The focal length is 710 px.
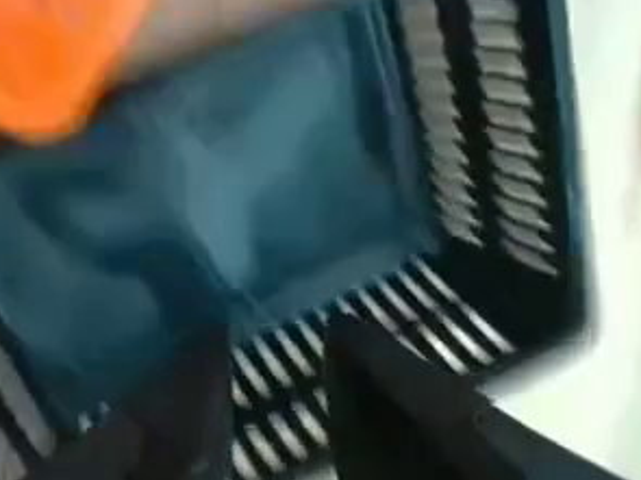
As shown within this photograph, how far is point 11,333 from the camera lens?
18.5 cm

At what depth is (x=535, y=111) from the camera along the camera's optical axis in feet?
0.603

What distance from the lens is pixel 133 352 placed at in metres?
0.206

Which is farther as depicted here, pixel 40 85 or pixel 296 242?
pixel 296 242

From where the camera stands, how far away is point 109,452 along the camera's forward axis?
0.061 metres

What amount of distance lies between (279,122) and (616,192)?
0.434 ft

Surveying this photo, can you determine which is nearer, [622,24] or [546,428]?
[622,24]

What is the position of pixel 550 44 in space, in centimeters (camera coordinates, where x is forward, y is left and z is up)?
(17.1, -5.2, 4.5)

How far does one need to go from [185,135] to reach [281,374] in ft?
0.250

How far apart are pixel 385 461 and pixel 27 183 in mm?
130

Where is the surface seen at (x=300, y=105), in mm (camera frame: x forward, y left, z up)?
(198, 6, 38)

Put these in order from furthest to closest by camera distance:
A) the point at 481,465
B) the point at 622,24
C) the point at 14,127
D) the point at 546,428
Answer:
the point at 546,428, the point at 622,24, the point at 14,127, the point at 481,465

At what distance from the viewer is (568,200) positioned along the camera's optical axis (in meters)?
0.192

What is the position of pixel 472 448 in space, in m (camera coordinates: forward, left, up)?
(0.068, -0.014, -0.019)

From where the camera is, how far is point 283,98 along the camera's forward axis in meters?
0.195

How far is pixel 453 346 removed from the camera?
211 millimetres

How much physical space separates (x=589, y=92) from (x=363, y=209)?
85 mm

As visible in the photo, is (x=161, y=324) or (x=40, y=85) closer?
(x=40, y=85)

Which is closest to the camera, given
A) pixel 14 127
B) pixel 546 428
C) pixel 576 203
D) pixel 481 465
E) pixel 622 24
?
pixel 481 465

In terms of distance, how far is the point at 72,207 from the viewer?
0.180 metres

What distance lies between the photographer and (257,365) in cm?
21.1

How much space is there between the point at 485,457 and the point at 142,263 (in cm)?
14.5

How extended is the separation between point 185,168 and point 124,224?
23 millimetres
